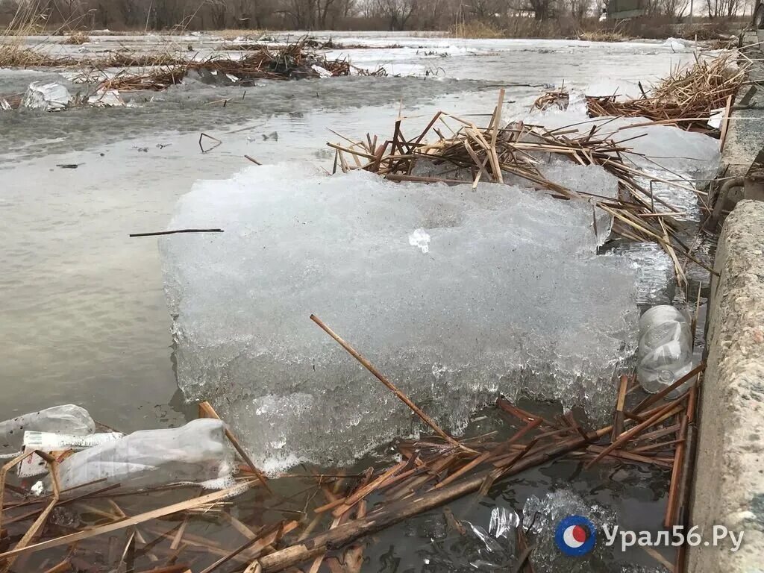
Q1. which is bigger between the ice crust on water near (385, 305) and the crushed plastic bottle near (152, 459)
Answer in a sentence.
A1. Looking at the ice crust on water near (385, 305) and the crushed plastic bottle near (152, 459), the one that is larger in reality is the ice crust on water.

Q2. width of the broken reed stick near (386, 383)? Answer in a sentence.
A2. The span of the broken reed stick near (386, 383) from edge to edge is 0.01 meters.

Q3. What is the depth value of the plastic bottle near (664, 350)? Answer in a sentence.
A3. Seen from the camera, the plastic bottle near (664, 350) lies at a depth of 1.44 meters.

Q4. need width of the plastic bottle near (664, 350)
Answer in a sentence.
A4. The breadth of the plastic bottle near (664, 350) is about 0.10 meters.

Q5. Is the crushed plastic bottle near (152, 459)'s width bigger than 0.2 meters?
A5. No

